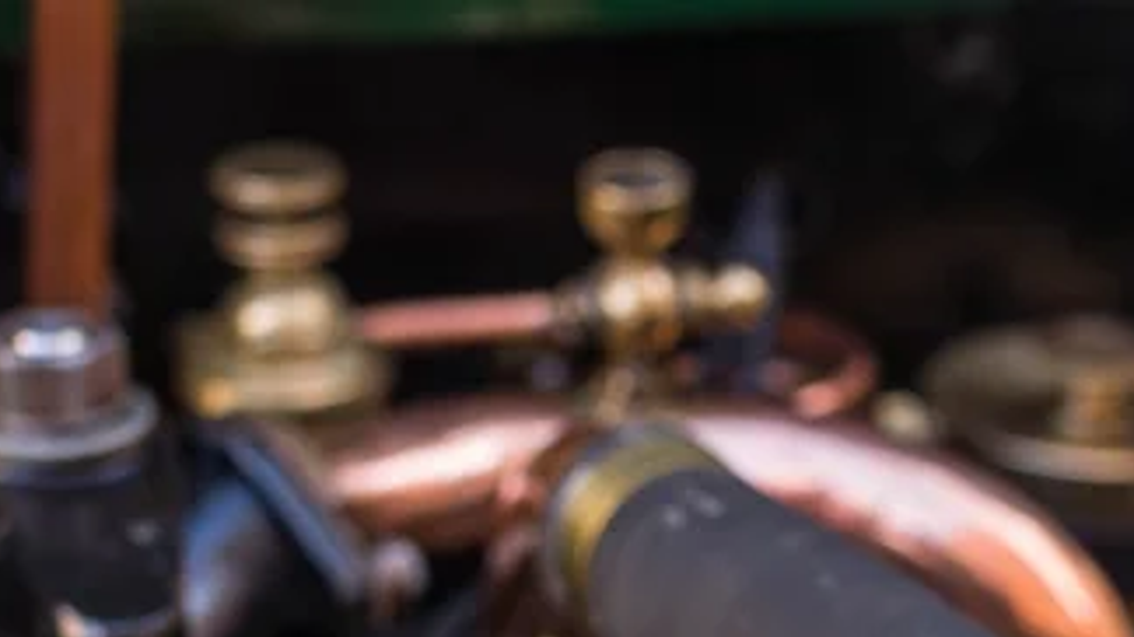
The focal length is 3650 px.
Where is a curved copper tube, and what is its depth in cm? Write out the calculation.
Position in the image: (806, 474)
Edge pixels: (344, 439), (1114, 593)
Apparent span = sqrt((1114 - 344)**2 + (593 - 439)**2) = 785 px
True span ~ 17.7 cm
Depth = focal length * true span / apparent span = 3650 * 17.7 / 785 = 82.3 cm
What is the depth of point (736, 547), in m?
0.71
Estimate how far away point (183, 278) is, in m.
1.04
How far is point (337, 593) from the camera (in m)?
0.78
